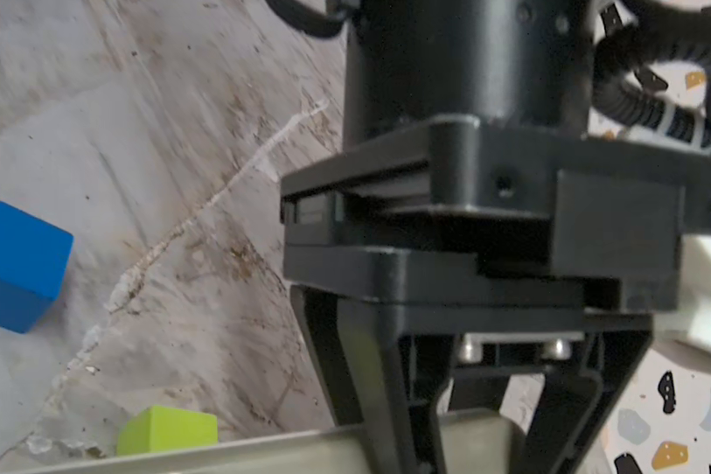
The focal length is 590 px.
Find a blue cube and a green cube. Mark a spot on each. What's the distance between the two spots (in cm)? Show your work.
Blue cube: at (13, 261), depth ≈ 21.2 cm
Green cube: at (164, 428), depth ≈ 22.9 cm
Difference across the image ≈ 7.7 cm
Depth difference = 22.9 − 21.2 = 1.7 cm
Distance = √(difference across the image² + depth difference²) = √(7.7² + 1.7²) = 7.9 cm
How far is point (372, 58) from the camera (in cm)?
12.4
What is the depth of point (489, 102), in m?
0.11
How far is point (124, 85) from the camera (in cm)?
33.5
